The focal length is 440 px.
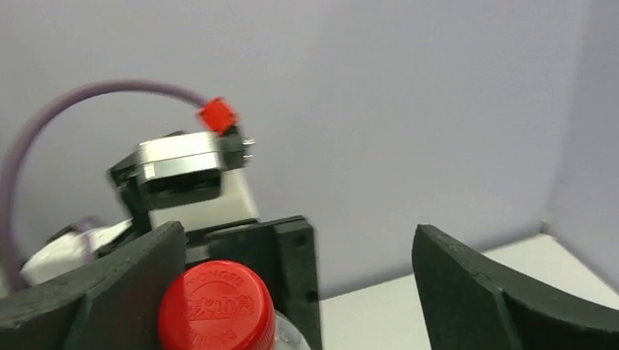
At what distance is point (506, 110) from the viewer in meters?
0.817

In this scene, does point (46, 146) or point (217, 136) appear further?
point (46, 146)

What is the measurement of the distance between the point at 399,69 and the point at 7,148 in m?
0.603

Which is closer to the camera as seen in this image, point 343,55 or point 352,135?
point 343,55

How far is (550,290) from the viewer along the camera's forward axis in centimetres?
8.9

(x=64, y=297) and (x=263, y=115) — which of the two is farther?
(x=263, y=115)

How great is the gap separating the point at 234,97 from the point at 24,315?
61.7 cm

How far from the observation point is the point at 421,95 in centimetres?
75.1

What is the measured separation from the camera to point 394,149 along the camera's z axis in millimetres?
792

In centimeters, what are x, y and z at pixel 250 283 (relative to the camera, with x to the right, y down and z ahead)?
(-1.7, 3.0, 12.2)

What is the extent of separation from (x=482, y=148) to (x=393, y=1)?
35.1 centimetres

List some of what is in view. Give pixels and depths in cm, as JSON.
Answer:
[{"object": "red cap", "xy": [216, 321], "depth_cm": 11.4}]

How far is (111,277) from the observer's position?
9.4cm

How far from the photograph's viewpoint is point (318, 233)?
842mm

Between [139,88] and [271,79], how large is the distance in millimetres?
192

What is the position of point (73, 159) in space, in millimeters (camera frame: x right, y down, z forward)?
(-355, -24, 653)

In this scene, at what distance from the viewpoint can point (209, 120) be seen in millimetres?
251

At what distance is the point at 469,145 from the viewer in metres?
0.833
